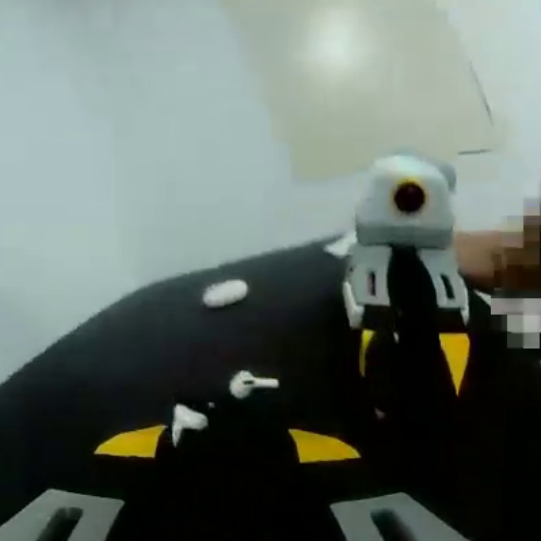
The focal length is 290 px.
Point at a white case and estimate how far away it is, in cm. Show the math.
Position in the image: (223, 292)
Edges: (202, 299), (249, 287)
Apparent size = √((249 - 202)² + (299 - 287)²) = 49 px
True size ≈ 6.8 cm
Distance from the camera = focal length × true size / apparent size = 290 × 6.8 / 49 = 40.2 cm
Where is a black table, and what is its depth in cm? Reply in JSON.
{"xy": [58, 387], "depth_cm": 29.9}
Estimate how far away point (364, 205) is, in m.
0.174
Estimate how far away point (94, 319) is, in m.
0.602
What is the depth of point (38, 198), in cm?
50.2
